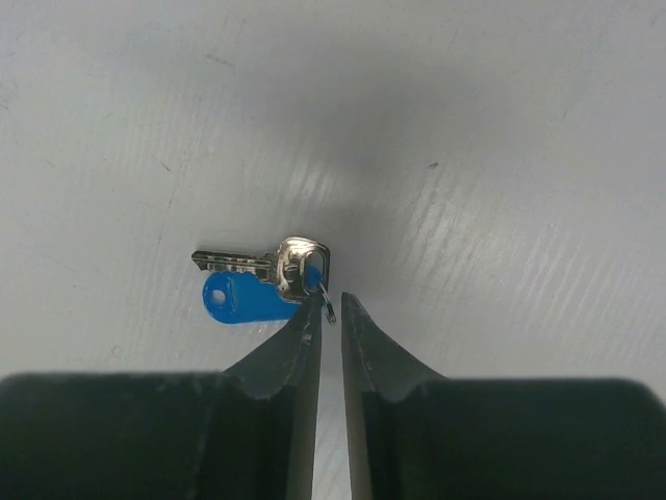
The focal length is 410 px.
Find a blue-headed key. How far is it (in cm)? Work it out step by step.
Pixel: (248, 289)
Edges: (203, 288), (328, 278)
Size in the image = √((328 − 203)² + (288 − 278)²) = 125 px
Actual size ≈ 4.9 cm
Distance from the camera = focal length × actual size ÷ size in the image = 410 × 4.9 ÷ 125 = 16.1 cm
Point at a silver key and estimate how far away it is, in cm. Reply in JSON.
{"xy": [281, 268], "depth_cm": 15.2}
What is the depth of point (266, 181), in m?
0.152
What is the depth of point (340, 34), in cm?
14.2
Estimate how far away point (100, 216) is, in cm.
15.9
